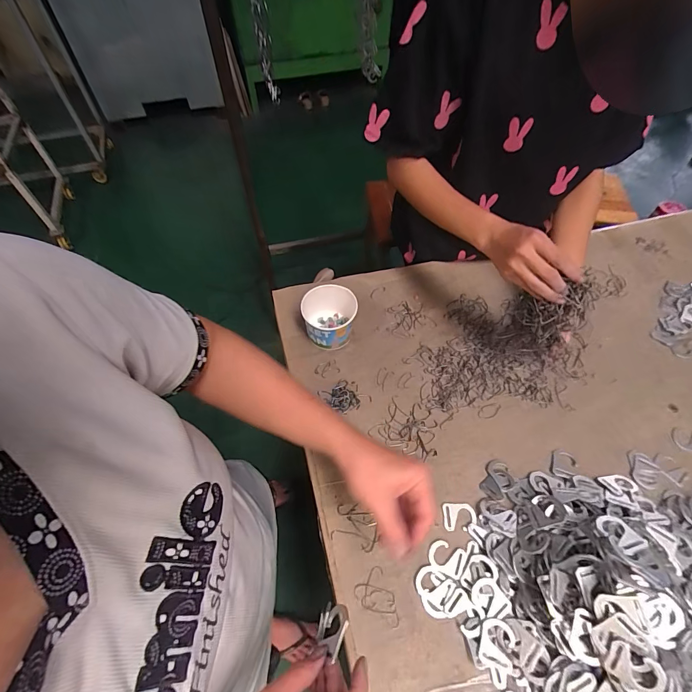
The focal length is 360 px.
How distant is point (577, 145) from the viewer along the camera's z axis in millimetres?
566

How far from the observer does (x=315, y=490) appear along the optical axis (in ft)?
1.669

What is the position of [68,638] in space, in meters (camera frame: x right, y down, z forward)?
(-0.149, 0.157, 0.195)

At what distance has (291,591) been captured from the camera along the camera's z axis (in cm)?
105.0

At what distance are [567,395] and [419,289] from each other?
1.041ft

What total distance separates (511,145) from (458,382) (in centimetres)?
37.6

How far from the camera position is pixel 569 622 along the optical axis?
0.389 meters

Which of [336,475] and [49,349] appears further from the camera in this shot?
[336,475]

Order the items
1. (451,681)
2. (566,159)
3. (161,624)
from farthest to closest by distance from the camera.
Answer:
(566,159)
(451,681)
(161,624)

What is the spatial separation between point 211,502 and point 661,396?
27.49 inches

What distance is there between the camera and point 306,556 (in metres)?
1.085

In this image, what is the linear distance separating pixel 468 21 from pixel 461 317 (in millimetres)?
423

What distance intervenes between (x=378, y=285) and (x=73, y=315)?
0.563 m

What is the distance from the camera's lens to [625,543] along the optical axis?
38.3 cm

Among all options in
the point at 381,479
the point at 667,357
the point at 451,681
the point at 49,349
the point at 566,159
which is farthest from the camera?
the point at 667,357

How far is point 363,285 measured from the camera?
718 millimetres

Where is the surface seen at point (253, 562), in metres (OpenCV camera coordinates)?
(-0.093, 0.217, 0.364)

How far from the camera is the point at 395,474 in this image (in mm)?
340

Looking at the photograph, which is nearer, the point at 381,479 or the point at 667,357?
the point at 381,479

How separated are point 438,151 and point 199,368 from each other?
0.522m

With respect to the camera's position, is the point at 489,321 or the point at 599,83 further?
the point at 489,321

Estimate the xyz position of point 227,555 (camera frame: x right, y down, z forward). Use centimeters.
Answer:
(-9.5, 16.8, 29.1)

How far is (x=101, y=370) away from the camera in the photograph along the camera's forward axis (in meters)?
0.221
